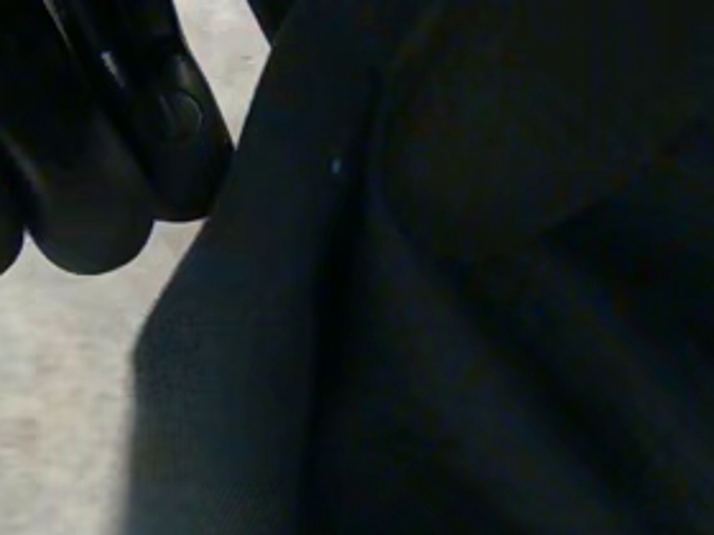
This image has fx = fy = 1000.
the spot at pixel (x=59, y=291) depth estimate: 0.530 m
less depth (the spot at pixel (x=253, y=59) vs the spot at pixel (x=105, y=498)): the spot at pixel (x=105, y=498)
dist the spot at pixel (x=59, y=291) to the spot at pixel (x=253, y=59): 0.181 m
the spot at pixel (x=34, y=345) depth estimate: 0.520 m
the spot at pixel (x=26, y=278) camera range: 0.527 m
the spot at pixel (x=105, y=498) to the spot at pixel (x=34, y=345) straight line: 0.090 m
